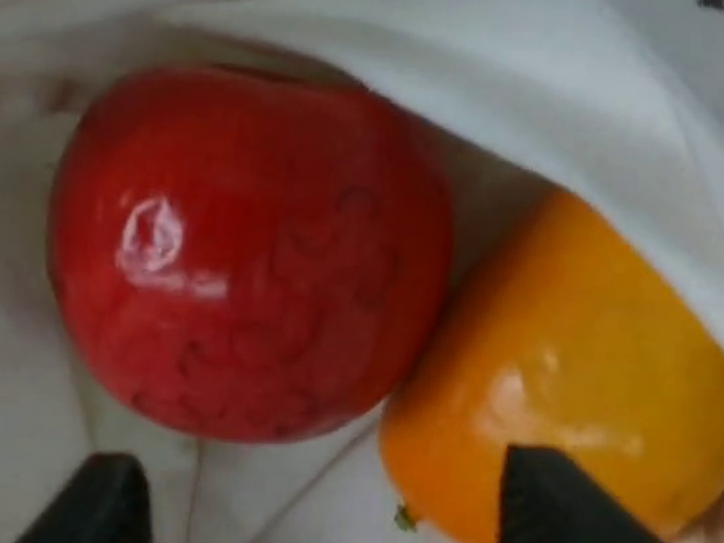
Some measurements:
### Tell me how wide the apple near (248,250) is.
Around 2.8 inches

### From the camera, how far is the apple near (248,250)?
Around 7.7 inches

